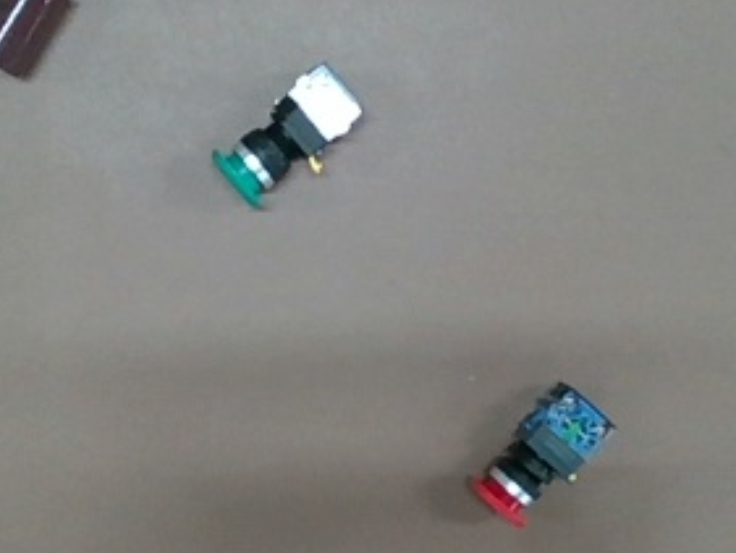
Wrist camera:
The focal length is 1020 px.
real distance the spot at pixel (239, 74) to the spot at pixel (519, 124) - 6.0 in
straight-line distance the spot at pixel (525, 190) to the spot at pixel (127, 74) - 8.8 in
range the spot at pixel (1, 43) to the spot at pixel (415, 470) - 12.6 in
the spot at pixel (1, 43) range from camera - 20.2 in
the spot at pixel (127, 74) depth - 21.4 in
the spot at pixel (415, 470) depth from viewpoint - 22.7 in
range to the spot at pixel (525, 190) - 22.2 in
